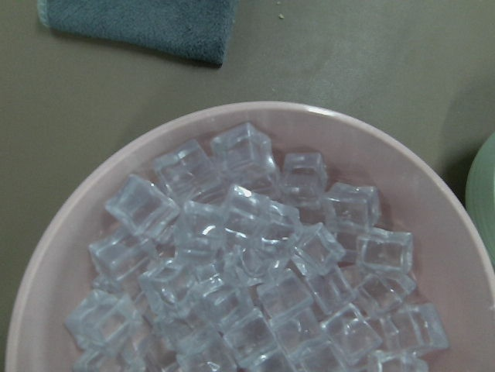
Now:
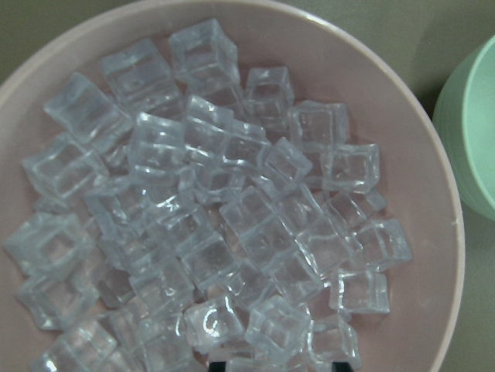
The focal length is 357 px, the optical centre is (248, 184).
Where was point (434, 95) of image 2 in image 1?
[467, 163]
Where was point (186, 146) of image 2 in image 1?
[226, 229]
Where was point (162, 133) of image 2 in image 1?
[205, 218]
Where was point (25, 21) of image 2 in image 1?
[88, 112]
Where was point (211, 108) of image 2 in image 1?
[249, 196]
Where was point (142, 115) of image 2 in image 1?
[189, 202]
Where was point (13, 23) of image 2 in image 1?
[78, 115]
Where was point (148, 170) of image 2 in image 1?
[192, 251]
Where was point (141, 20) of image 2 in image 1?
[190, 127]
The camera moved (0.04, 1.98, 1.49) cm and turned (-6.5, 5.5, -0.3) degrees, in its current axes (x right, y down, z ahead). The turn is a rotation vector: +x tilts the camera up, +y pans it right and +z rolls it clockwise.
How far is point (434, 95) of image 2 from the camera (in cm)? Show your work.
Match in image 1: (467, 163)
Lens distortion: small
With the camera's turn undone = (467, 163) rotated by (6.5, -5.5, 0.3) degrees = (425, 125)
Shift in y = 125 - 95 = 30 px
Pixels from centre = 125 - 184 = -59 px
Depth = (focal length * move down - pixels from centre * move ahead) / shift = (357 * 1.98 - (-59) * 1.49) / 30 = (706.86 - (-87.91)) / 30 = 794.77 / 30 = 26.5 cm
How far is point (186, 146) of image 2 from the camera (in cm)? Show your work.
Match in image 1: (226, 229)
Lens distortion: small
With the camera's turn undone = (226, 229) rotated by (6.5, -5.5, 0.3) degrees = (191, 188)
Shift in y = 188 - 146 = 42 px
Pixels from centre = 188 - 184 = 4 px
Depth = (focal length * move down - pixels from centre * move ahead) / shift = (357 * 1.98 - 4 * 1.49) / 42 = (706.86 - 5.96) / 42 = 700.9 / 42 = 16.7 cm
